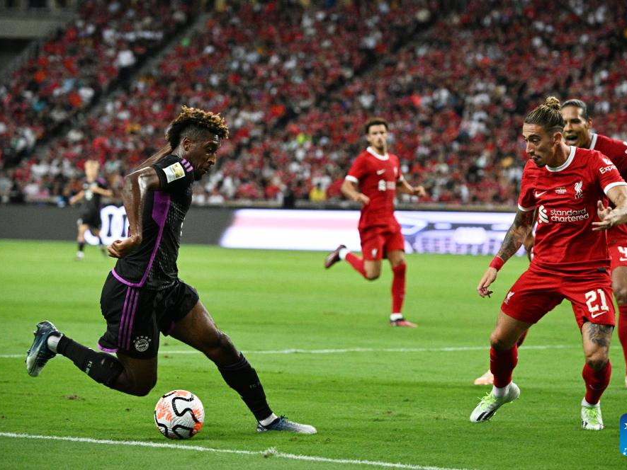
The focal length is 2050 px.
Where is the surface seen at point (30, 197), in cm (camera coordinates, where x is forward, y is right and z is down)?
(6711, -927, -122)

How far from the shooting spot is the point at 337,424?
1391cm

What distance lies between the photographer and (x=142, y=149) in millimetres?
75345

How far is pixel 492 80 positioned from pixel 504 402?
186 feet

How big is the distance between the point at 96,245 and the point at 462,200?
35.5 feet

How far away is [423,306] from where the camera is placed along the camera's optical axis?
31101 mm

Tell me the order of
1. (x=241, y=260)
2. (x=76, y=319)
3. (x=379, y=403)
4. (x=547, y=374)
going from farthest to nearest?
(x=241, y=260) > (x=76, y=319) > (x=547, y=374) > (x=379, y=403)

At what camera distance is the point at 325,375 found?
18297 millimetres

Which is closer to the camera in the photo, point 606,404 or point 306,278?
point 606,404

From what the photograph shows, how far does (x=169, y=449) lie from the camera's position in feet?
40.2

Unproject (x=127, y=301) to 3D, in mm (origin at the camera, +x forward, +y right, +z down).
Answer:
(12584, -1143, 406)

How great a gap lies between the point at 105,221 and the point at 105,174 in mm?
16815

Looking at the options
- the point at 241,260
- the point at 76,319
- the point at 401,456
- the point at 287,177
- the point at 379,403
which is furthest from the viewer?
the point at 287,177

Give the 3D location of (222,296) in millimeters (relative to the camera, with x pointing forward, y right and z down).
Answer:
(33008, -1471, 986)

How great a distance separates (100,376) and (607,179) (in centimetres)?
349

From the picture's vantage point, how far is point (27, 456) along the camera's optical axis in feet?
38.2

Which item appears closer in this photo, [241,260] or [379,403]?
[379,403]

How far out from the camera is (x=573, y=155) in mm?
13679

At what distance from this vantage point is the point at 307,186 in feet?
222

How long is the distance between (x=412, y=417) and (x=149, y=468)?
3.63 meters

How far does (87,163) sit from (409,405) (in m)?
32.1

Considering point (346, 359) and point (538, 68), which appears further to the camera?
point (538, 68)

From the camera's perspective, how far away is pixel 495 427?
1385cm
